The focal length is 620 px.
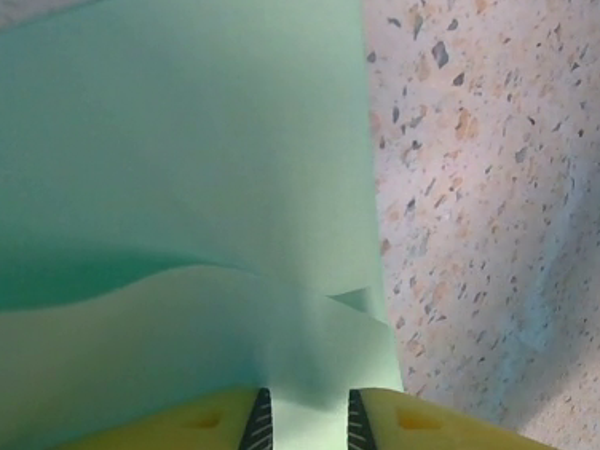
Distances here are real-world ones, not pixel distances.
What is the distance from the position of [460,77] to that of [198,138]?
0.052 meters

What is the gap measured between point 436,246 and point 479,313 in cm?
3.2

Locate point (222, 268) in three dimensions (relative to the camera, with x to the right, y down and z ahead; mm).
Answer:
(-10, 5, 79)

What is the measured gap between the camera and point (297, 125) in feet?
0.259

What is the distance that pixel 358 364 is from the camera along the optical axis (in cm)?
10.8

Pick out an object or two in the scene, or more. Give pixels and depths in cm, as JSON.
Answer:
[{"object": "paper", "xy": [107, 157], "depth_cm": 6.3}]

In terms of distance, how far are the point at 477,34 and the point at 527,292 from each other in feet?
0.251

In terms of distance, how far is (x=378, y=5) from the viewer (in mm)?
83

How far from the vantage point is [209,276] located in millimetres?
78

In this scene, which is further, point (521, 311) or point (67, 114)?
point (521, 311)

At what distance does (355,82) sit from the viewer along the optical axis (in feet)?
0.274

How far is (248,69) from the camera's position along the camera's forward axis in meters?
0.070

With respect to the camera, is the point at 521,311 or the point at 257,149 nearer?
the point at 257,149

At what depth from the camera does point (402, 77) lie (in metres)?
0.092

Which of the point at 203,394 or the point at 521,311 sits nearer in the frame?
the point at 203,394

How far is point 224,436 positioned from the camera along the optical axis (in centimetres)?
7.3

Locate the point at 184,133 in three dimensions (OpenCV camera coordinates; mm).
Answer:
(-13, -10, 68)

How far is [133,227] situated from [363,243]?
4.1cm
